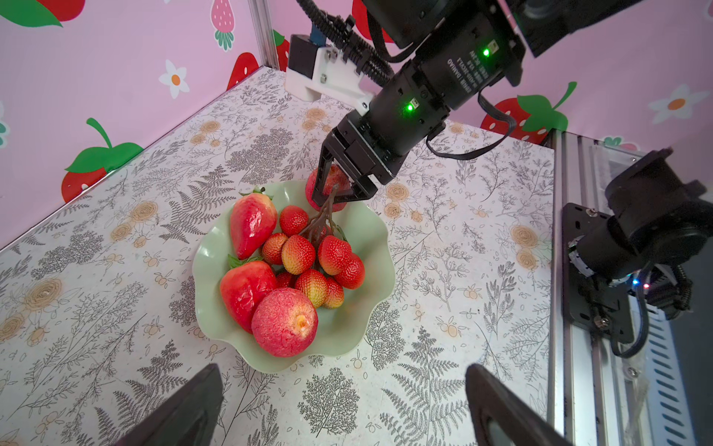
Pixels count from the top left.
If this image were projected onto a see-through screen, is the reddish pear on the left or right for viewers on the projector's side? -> left
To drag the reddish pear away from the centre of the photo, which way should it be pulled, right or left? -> left
